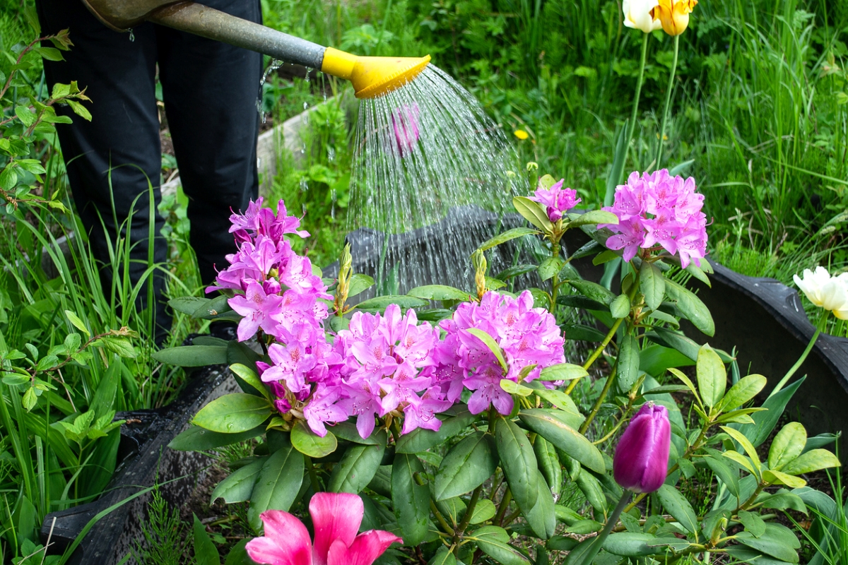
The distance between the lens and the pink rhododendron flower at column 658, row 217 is 1.18 meters.
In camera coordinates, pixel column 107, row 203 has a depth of 1.72 meters.
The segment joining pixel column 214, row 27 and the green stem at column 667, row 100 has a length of 0.70 meters.
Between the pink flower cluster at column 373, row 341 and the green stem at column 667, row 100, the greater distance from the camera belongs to the green stem.
